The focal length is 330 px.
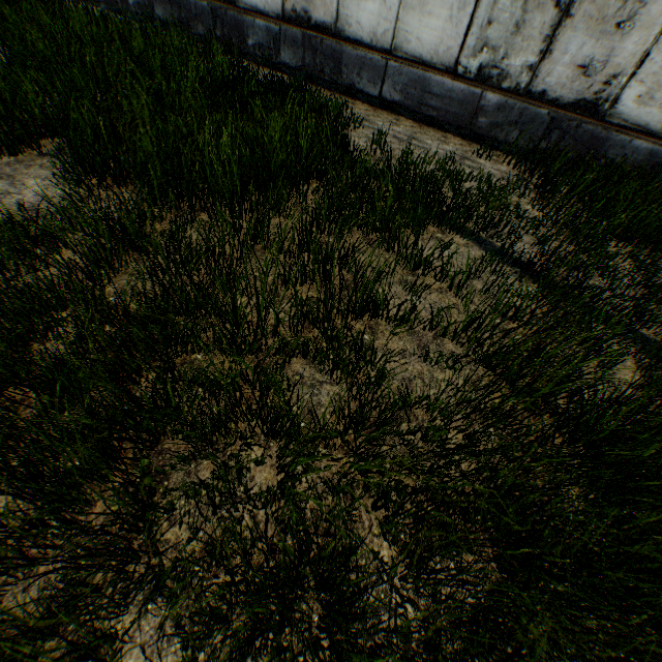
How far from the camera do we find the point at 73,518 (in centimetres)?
188

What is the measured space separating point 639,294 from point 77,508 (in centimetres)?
527

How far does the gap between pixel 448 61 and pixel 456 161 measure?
1.76 metres

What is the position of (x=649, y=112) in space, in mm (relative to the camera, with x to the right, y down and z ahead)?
(4640, -3191, 4828)

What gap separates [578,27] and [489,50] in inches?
45.7

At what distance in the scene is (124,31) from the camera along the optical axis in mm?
6805

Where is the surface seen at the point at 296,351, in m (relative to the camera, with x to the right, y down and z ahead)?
(-0.29, 0.17, 2.78)

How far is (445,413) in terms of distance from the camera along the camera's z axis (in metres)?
2.37

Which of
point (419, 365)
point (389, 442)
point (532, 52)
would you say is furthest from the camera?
point (532, 52)

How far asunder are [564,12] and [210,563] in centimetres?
751

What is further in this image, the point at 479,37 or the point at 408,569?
the point at 479,37

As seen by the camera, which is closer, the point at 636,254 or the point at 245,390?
the point at 245,390

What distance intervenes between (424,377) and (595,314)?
81.8 inches

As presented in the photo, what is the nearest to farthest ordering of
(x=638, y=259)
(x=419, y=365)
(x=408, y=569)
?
(x=408, y=569)
(x=419, y=365)
(x=638, y=259)

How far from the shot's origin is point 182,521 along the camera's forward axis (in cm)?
190

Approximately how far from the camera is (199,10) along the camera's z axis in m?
7.32

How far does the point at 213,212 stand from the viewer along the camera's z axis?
3727mm

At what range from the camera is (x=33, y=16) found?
653 centimetres

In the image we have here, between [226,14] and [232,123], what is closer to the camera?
[232,123]

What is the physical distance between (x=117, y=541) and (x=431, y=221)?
435 cm

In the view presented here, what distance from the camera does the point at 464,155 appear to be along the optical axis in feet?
19.0

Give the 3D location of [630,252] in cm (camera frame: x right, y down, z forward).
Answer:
(391, -102, 432)

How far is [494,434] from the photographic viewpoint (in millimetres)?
2150
